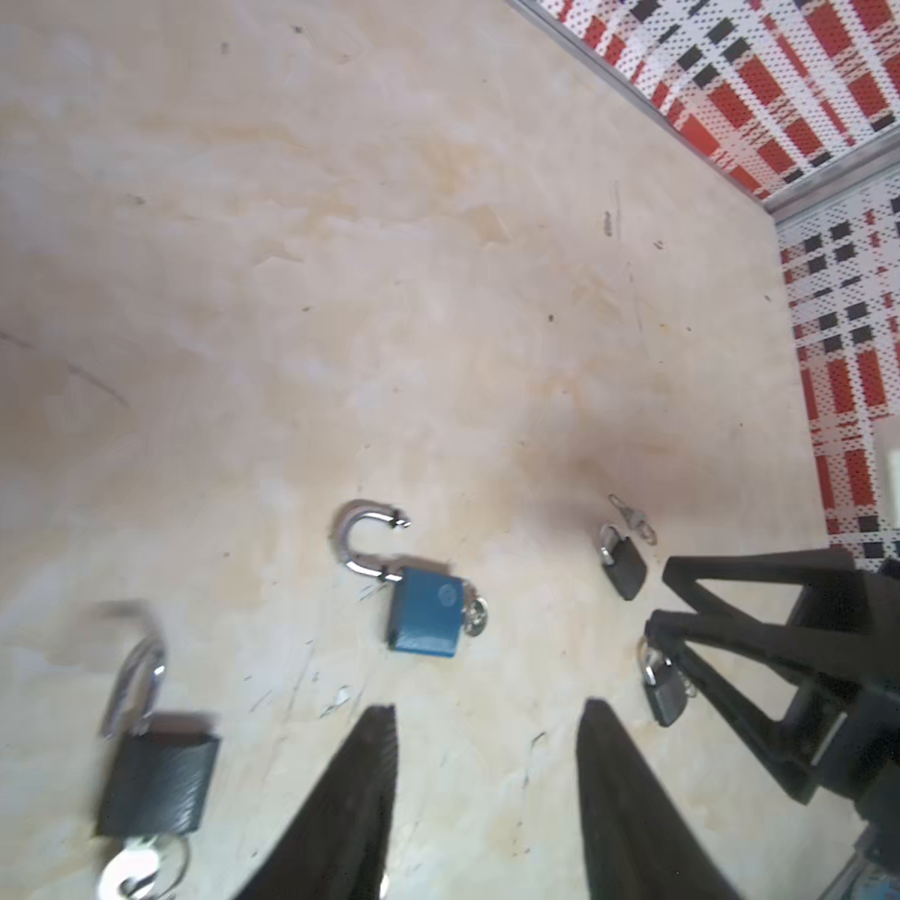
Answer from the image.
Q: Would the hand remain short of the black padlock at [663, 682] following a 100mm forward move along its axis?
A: Yes.
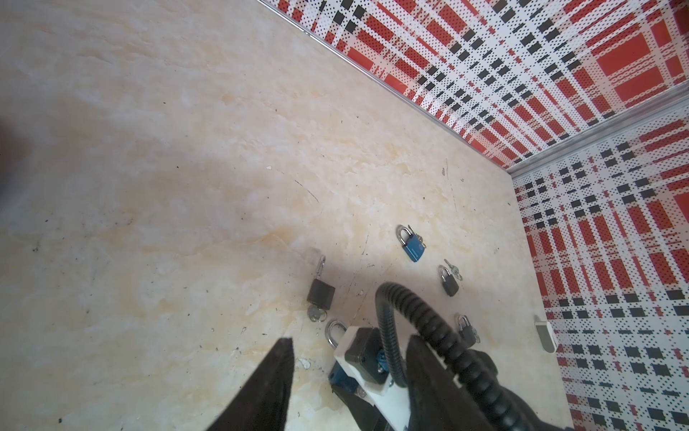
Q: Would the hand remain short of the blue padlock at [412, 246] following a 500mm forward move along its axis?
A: No.
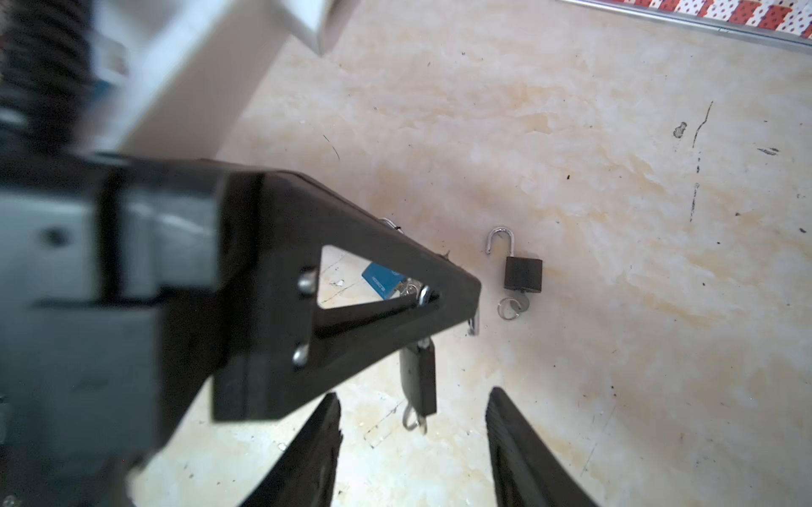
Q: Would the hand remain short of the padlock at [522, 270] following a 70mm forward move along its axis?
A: Yes.
